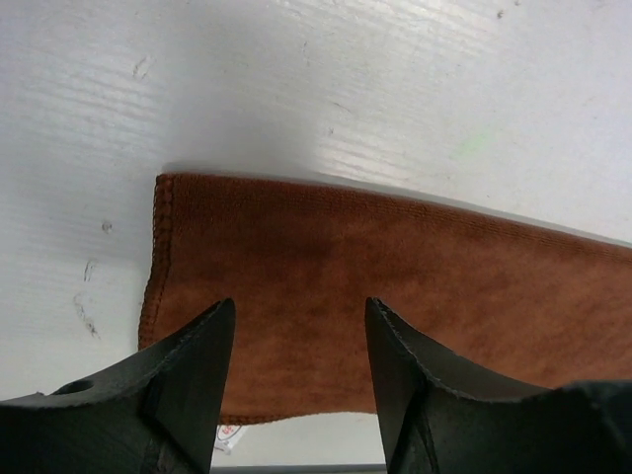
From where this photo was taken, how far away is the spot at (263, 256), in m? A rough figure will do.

0.16 meters or so.

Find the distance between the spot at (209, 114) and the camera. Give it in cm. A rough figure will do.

It's 13 centimeters away.

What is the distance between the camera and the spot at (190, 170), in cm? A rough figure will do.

It's about 14 centimeters away.

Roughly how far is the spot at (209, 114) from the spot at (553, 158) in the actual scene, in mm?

Just about 147 millimeters.

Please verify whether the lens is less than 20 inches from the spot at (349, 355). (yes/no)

yes

